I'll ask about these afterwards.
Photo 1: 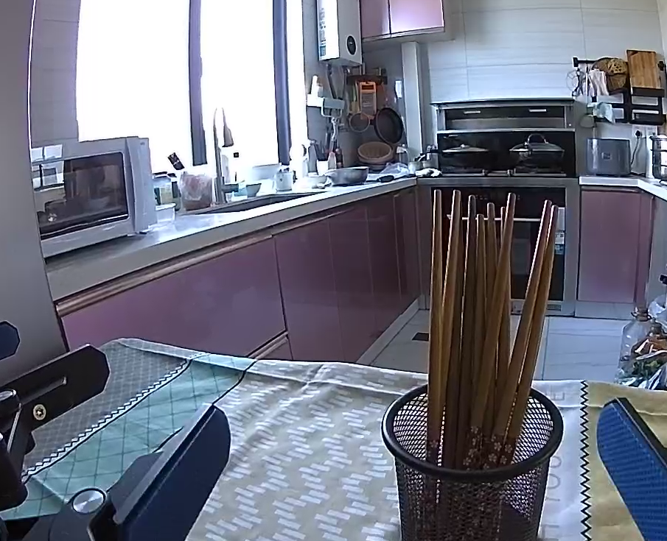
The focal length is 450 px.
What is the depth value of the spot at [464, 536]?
18 cm
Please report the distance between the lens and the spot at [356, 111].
288 cm
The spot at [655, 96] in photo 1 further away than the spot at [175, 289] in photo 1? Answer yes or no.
yes
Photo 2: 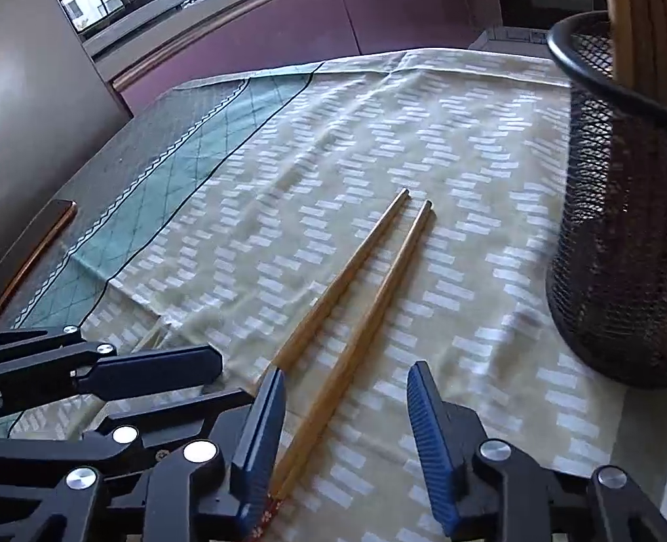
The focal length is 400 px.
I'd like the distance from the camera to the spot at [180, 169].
30 cm
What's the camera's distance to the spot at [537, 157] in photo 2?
19 cm
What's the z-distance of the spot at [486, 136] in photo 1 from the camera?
255 cm
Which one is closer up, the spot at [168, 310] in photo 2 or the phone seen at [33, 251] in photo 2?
the spot at [168, 310] in photo 2
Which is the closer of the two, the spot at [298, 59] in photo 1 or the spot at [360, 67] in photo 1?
the spot at [298, 59] in photo 1
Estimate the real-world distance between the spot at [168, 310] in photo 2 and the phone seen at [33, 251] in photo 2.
23 cm
